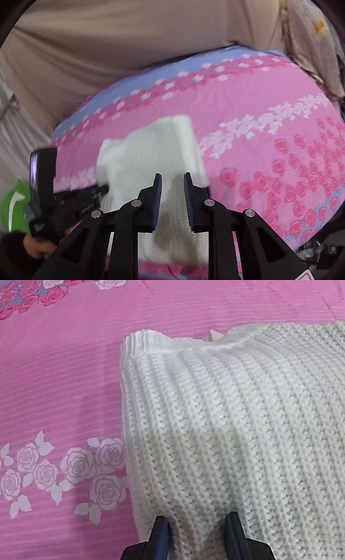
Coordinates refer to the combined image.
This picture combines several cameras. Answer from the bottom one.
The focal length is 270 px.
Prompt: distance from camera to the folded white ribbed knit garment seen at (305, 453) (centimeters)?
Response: 11.6 cm, roughly.

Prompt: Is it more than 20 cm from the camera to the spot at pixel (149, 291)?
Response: yes

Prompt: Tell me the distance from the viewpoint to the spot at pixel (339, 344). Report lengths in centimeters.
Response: About 15.9 cm from the camera.

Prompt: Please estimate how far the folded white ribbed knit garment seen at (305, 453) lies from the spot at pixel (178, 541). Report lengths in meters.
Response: Looks like 0.072 m.

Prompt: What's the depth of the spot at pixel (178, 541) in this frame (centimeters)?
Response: The camera is 10.9 cm from the spot at pixel (178, 541).

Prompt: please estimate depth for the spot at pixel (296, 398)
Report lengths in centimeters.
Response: Maybe 12.9 cm.

